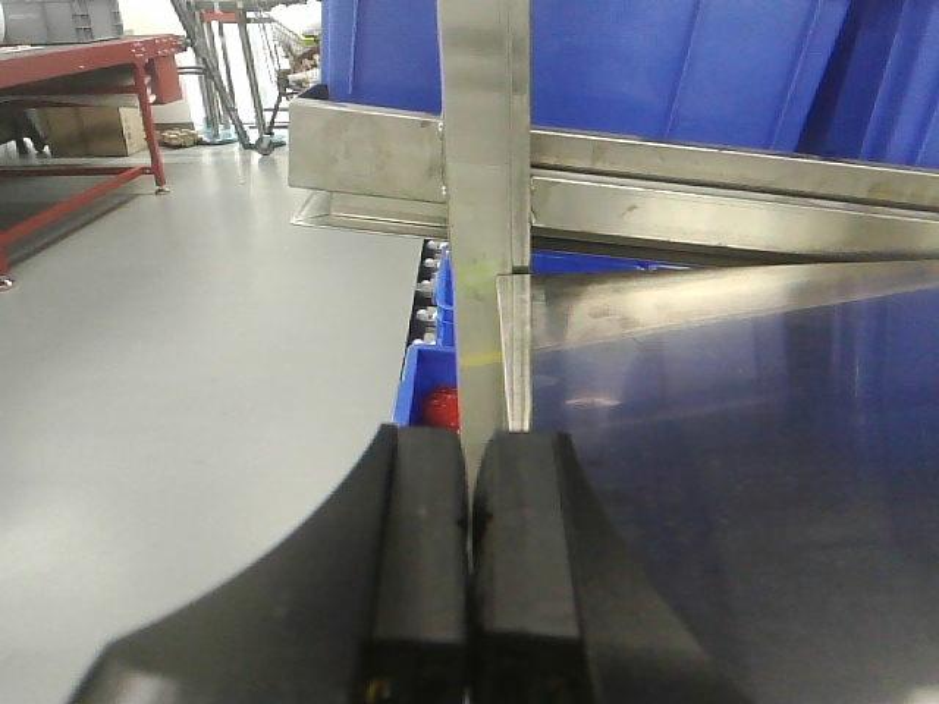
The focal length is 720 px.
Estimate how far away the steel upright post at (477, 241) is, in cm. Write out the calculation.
Real span ≈ 6.0 cm
Edge pixels: (450, 243), (528, 240)
Span in pixels = √((528 − 450)² + (243 − 240)²) = 78 px
Depth = focal length × real span / span in pixels = 720 × 6.0 / 78 = 55.4 cm
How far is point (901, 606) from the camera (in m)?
0.26
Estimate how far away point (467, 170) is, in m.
0.54
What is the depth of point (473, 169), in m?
0.54
